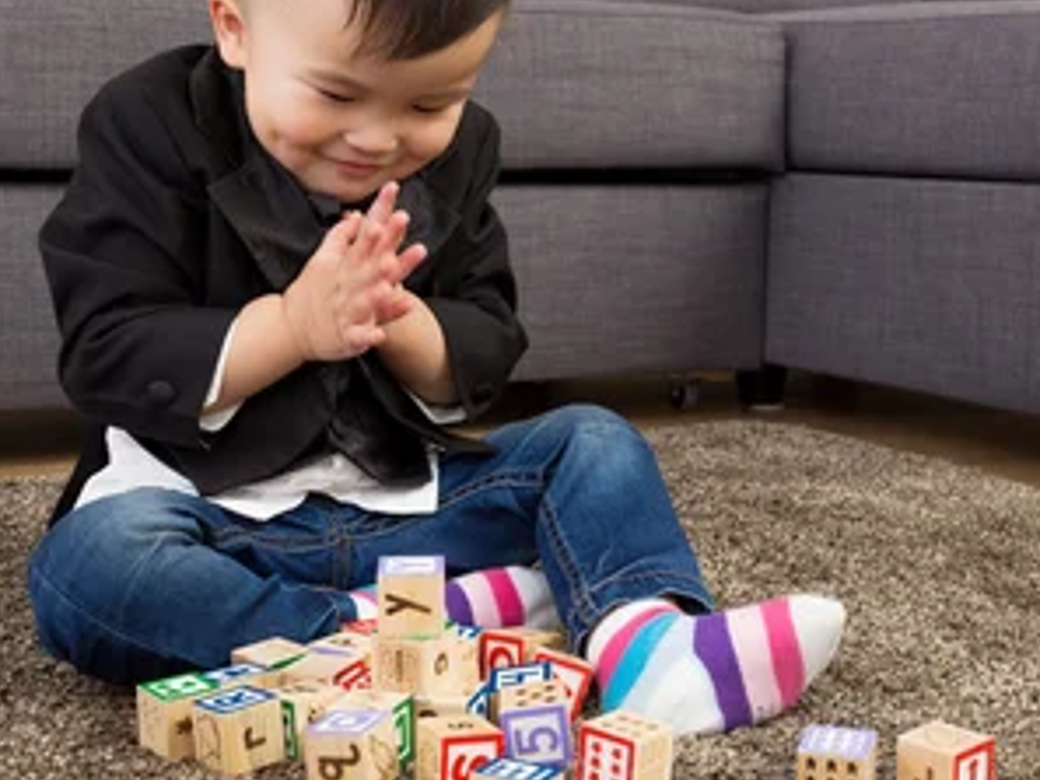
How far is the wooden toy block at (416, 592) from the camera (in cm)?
107.6
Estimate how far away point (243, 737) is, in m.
0.962
